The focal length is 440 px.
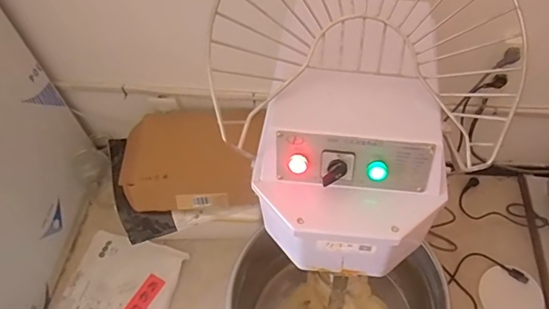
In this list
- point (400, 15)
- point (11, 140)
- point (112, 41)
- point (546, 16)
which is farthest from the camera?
point (112, 41)

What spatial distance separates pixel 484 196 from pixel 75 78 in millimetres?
1225

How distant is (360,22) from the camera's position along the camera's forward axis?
637 millimetres

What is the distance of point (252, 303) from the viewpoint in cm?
100.9

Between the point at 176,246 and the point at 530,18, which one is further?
the point at 176,246

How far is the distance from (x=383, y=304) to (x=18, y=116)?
968 mm

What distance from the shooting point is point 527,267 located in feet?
3.781

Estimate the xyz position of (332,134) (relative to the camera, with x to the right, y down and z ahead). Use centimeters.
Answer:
(8.1, -2.8, 61.3)

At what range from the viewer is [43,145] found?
1234 mm

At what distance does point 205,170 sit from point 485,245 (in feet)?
2.645

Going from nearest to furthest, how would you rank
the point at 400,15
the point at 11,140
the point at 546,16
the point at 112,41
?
the point at 400,15
the point at 546,16
the point at 11,140
the point at 112,41

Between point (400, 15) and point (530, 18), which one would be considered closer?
point (400, 15)

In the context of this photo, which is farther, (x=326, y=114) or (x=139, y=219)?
(x=139, y=219)

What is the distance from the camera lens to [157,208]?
119.2 centimetres

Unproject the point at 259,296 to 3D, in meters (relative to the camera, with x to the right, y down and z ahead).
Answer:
(-0.031, 0.323, 1.014)

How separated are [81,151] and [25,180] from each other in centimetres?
19.1

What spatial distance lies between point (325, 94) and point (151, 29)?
795 millimetres

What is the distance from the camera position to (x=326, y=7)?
63.3 centimetres

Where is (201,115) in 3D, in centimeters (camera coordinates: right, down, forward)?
(-18.3, -9.9, 118.5)

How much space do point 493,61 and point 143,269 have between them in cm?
108.0

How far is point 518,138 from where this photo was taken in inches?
48.55

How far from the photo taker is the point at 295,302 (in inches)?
39.06

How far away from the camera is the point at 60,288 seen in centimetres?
131.2
